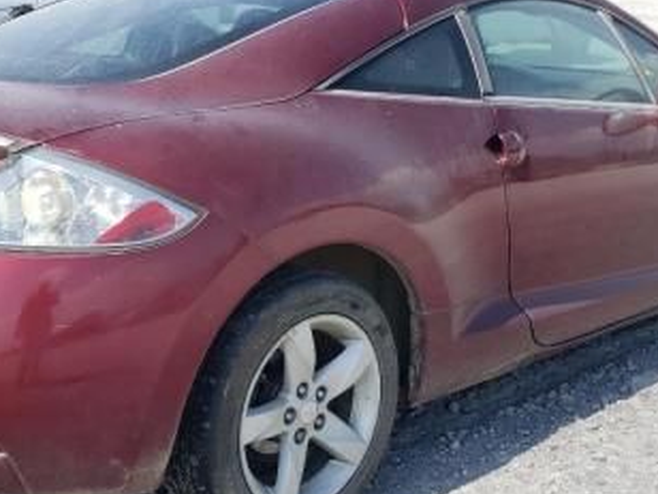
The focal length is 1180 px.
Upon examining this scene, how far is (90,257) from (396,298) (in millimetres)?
1127

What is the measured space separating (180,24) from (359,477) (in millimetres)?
1416

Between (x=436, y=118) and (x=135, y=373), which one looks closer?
(x=135, y=373)

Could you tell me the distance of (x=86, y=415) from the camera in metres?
2.62

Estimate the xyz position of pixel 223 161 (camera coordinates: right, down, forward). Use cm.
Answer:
(-26, -21, 285)

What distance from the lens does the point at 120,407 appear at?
8.72 ft

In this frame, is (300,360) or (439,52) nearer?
(300,360)

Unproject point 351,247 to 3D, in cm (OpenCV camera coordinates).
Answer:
(6, 0, 324)

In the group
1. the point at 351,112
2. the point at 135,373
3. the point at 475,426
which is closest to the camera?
the point at 135,373

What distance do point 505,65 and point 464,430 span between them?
1214 mm

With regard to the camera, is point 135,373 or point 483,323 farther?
point 483,323

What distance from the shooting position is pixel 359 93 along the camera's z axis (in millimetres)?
3326

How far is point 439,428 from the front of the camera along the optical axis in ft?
13.2

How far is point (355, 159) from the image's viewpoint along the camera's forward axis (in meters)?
3.16

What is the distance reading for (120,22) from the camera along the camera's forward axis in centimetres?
362

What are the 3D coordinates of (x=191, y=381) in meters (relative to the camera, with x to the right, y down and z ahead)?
(-0.33, 0.32, 2.77)

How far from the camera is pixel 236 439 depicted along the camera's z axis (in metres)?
2.91

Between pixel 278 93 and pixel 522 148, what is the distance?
90 cm

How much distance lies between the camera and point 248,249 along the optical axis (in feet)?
9.25

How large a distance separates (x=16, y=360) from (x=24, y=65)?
3.77 feet

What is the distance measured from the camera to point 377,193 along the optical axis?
318cm

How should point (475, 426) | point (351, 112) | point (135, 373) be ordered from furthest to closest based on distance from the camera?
point (475, 426), point (351, 112), point (135, 373)

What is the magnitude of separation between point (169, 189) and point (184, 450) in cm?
66
